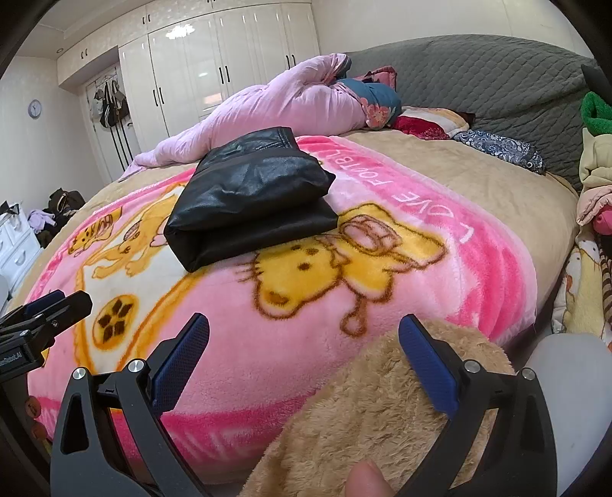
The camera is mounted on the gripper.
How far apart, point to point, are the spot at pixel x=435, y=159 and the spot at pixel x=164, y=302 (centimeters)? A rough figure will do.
68 cm
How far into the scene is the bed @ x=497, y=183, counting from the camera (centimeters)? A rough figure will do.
38 cm
